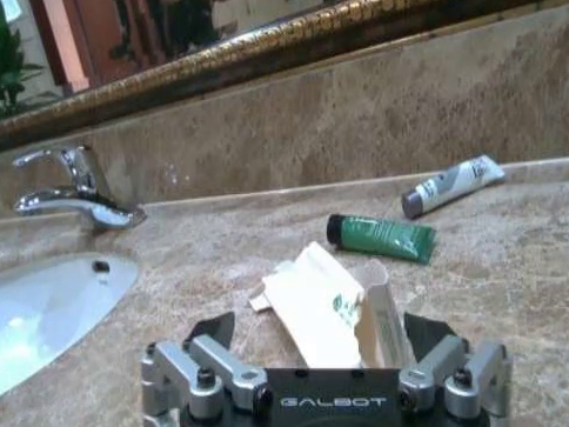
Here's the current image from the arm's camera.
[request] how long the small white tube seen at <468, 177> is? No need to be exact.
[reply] About 11 cm.
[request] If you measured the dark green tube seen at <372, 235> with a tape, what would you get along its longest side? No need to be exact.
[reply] About 10 cm.
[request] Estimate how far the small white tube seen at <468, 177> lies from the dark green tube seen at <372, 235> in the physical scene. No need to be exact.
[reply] About 13 cm.
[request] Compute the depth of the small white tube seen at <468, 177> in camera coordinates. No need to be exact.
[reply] About 41 cm.
